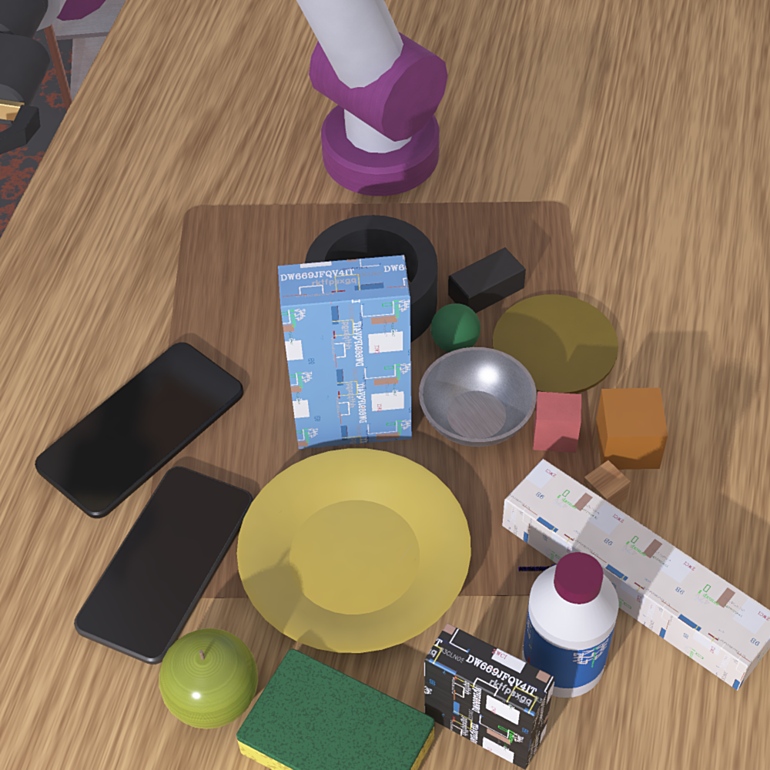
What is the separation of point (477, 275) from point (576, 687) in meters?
0.361

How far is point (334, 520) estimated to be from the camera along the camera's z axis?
1.042 meters

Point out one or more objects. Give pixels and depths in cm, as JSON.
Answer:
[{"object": "phone", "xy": [138, 430], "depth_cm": 108.9}, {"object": "sponge", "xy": [331, 722], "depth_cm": 92.3}]

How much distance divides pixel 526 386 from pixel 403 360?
0.126 m

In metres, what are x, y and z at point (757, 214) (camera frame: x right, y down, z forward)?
(0.323, -0.148, 1.221)

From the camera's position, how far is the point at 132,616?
3.260 feet

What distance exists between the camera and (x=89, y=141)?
1293 millimetres

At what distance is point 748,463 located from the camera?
3.508 feet

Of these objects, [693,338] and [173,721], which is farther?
[693,338]

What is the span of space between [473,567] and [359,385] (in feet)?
0.514

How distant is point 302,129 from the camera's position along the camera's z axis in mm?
1296

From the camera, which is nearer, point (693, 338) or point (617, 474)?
point (617, 474)

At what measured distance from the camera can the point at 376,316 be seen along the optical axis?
963mm

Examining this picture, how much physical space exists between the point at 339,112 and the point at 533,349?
297 mm

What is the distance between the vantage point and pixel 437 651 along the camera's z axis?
34.83 inches

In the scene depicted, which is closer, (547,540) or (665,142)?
(547,540)

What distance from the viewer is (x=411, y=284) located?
111.8 cm

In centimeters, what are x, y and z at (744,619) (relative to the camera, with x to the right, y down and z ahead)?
(24.3, 15.8, 94.9)
